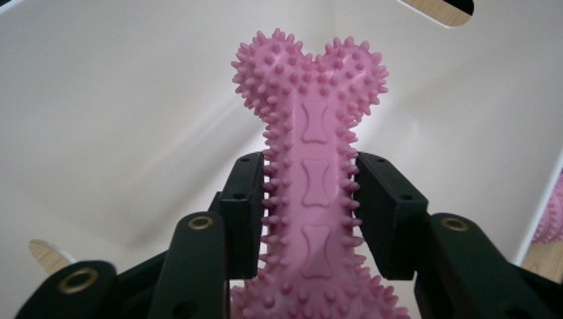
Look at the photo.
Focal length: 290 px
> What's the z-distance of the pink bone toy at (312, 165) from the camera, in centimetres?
That's 8.2 centimetres.
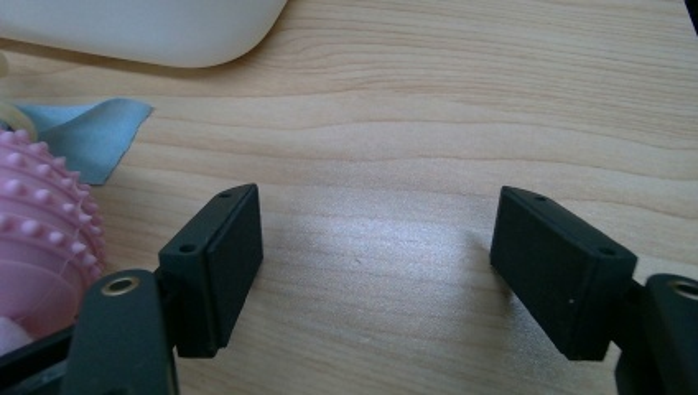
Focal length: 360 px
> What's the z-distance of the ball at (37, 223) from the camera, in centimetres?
That's 6.8 centimetres.
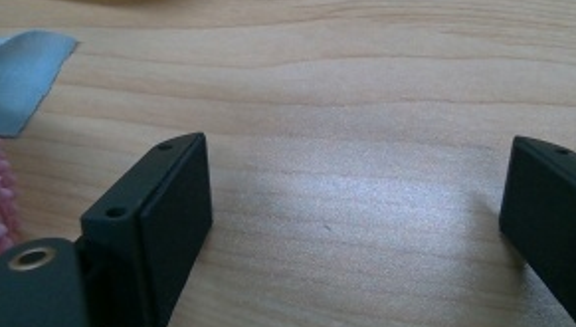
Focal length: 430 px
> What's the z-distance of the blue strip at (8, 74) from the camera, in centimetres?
That's 12.5 centimetres.
